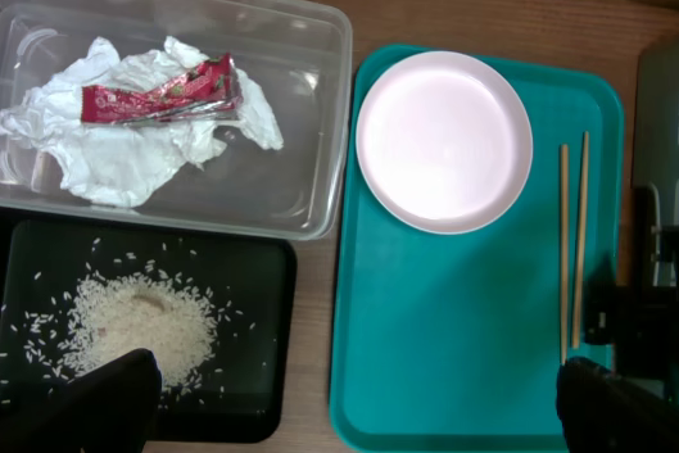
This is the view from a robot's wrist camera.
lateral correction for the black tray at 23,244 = left
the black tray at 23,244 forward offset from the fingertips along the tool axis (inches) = 10.2
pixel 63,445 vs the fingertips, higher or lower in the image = lower
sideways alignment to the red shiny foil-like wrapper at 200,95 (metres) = left: 0.140
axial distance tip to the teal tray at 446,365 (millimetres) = 257
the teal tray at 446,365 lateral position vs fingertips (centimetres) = right: 8.8
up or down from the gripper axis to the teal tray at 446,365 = down
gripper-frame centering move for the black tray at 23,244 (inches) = left: 12.2, down: 4.3
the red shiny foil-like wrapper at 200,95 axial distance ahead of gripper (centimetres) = 30.4
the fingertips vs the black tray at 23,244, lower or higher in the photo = lower
